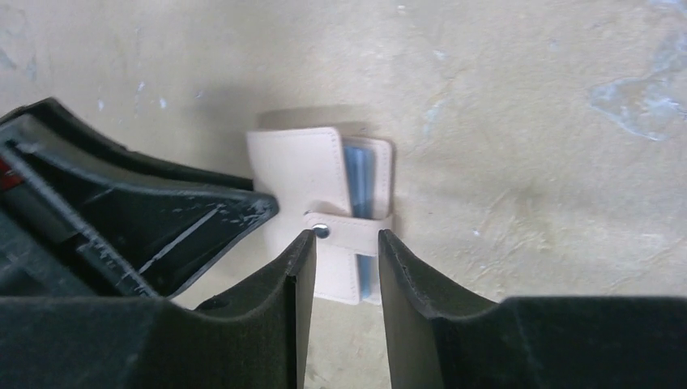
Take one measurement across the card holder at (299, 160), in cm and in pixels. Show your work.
Physical size: about 7.2 cm
Edge pixels: (275, 215), (392, 215)
Size in pixels = 392 - 275 = 117 px
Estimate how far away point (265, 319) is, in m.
0.061
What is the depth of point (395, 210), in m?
0.198
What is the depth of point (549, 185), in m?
0.161
